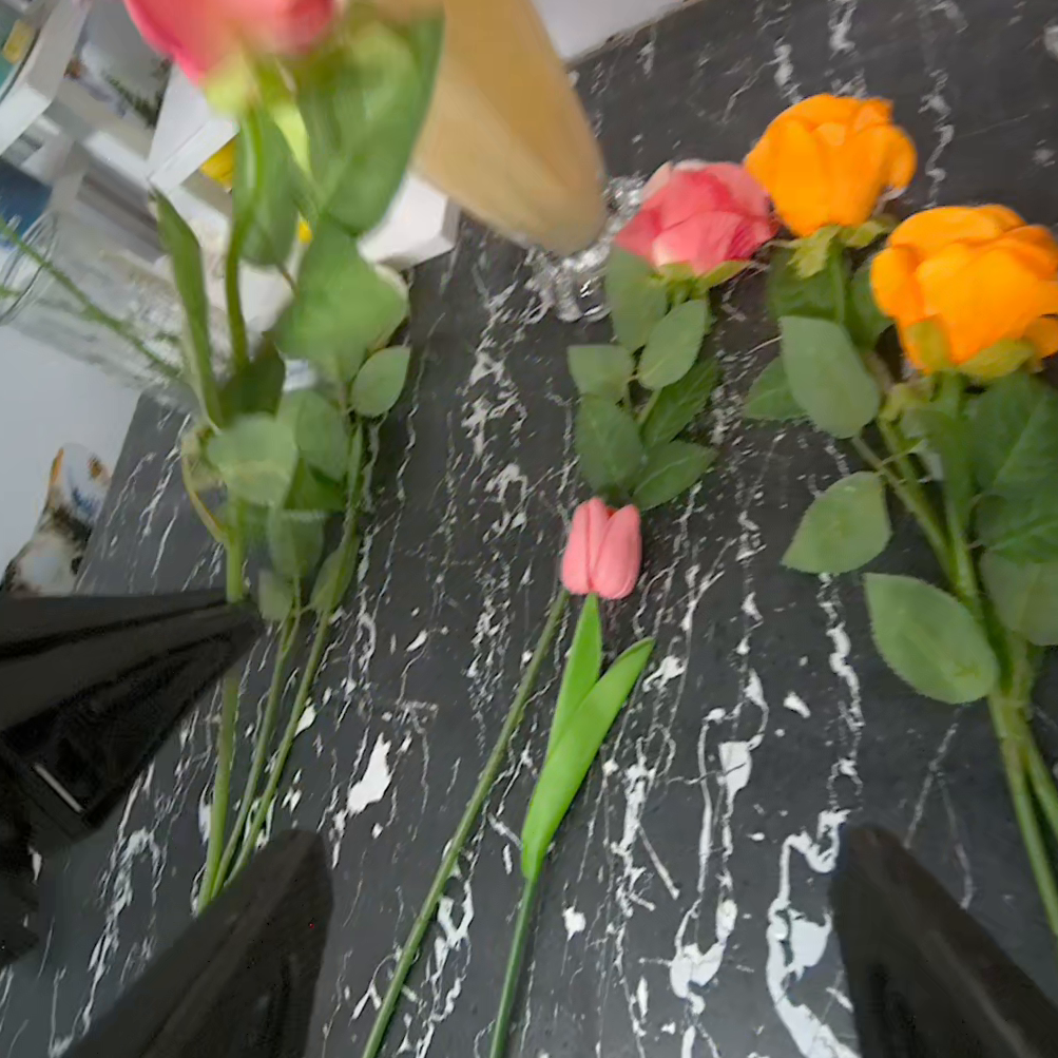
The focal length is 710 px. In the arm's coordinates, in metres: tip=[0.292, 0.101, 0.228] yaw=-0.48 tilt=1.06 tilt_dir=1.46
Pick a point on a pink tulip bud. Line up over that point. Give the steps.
Pink tulip bud: at (603, 547)
Going straight down, the gripper lands at: (916, 864)
Offset right in the image ≈ -0.108 m
Offset up in the image ≈ 0.122 m
Image right, in the arm's axes = (cos(yaw), sin(yaw)) = (cos(-0.48), sin(-0.48)) = (0.887, -0.462)
Image up, in the arm's axes = (-sin(yaw), cos(yaw)) = (0.462, 0.887)
Move = offset right × image right + offset up × image up = -0.108 × (0.887, -0.462) + 0.122 × (0.462, 0.887) = (-0.039, 0.158) m
Target = tip + move = (0.292, 0.101) + (-0.039, 0.158) = (0.253, 0.259) m
Length of the move = √((-0.039)² + 0.158²) = 0.163 m
Already lined up (within 0.02 m)? 0.163 ≥ 0.02, so no
